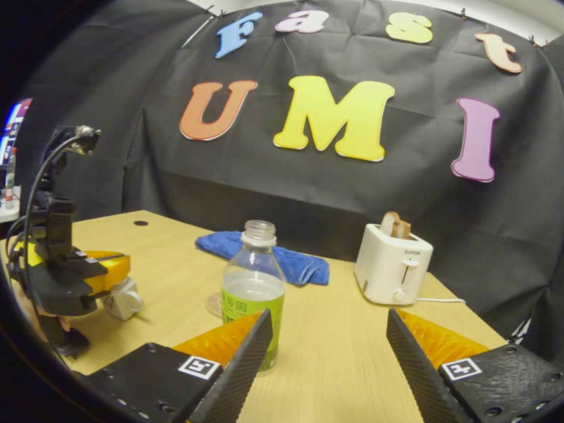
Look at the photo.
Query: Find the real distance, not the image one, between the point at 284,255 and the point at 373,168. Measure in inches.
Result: roughly 13.2 in
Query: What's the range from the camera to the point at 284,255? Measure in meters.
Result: Close to 0.548 m.
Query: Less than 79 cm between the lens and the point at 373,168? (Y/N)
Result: Y
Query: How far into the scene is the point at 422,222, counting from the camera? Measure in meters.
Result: It's about 0.505 m away.
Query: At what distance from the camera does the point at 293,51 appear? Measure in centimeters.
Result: Maybe 67.0 cm.
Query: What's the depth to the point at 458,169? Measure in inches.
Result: It's 17.2 in away.
